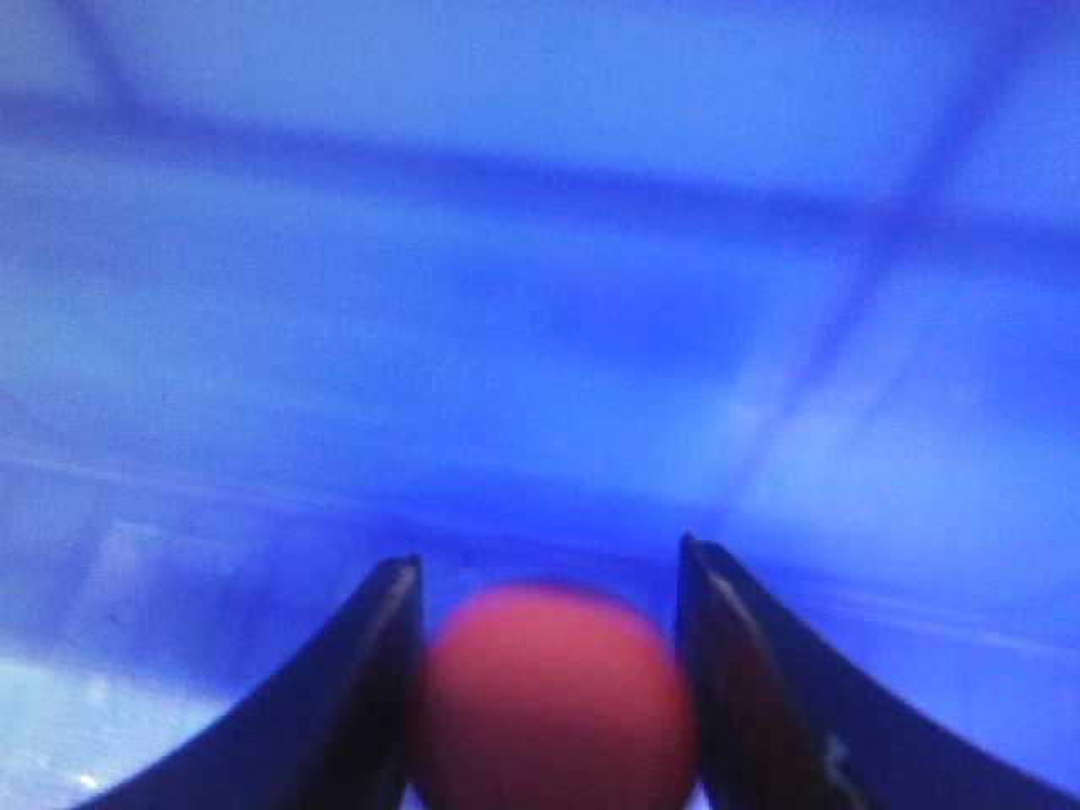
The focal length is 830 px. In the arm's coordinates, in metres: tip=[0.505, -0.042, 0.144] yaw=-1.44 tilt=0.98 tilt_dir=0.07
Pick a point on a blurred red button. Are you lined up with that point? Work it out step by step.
Blurred red button: pixel (554, 701)
Where the gripper would land, going straight down: (555, 614)
Error right in the picture ≈ -0.002 m
Error up in the picture ≈ -0.016 m
Picture right, in the arm's axes = (cos(yaw), sin(yaw)) = (cos(-1.44), sin(-1.44)) = (0.130, -0.991)
Picture up, in the arm's axes = (-sin(yaw), cos(yaw)) = (0.991, 0.130)
Move = error right × picture right + error up × picture up = -0.002 × (0.130, -0.991) + (-0.016) × (0.991, 0.130) = (-0.016, 0.000) m
Goal = tip + move = (0.505, -0.042) + (-0.016, 0.000) = (0.489, -0.042) m
Distance to move = √((-0.016)² + 0.000²) = 0.016 m
Lined up (within 0.02 m)? 0.016 < 0.02, so yes
